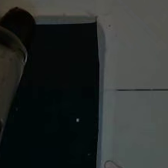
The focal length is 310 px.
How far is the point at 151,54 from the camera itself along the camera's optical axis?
0.68 m

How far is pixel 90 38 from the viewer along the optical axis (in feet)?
2.12

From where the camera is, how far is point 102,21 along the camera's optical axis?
0.65m

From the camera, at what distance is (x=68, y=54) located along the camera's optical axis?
0.65 m

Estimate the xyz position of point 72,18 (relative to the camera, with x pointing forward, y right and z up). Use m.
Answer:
(0.633, -0.023, 0.132)

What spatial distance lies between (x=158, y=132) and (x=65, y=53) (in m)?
0.28

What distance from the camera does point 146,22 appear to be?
66.3 cm

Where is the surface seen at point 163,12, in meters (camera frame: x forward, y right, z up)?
(0.664, 0.167, 0.150)

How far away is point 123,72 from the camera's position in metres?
0.68

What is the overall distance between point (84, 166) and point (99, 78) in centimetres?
20.7

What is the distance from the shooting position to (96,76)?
668 millimetres

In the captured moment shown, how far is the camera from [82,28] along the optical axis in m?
0.64

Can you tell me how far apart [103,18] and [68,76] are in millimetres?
138

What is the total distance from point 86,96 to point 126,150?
0.16 m

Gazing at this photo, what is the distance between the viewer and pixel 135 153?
728mm

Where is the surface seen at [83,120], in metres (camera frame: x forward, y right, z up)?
(0.690, -0.001, -0.080)
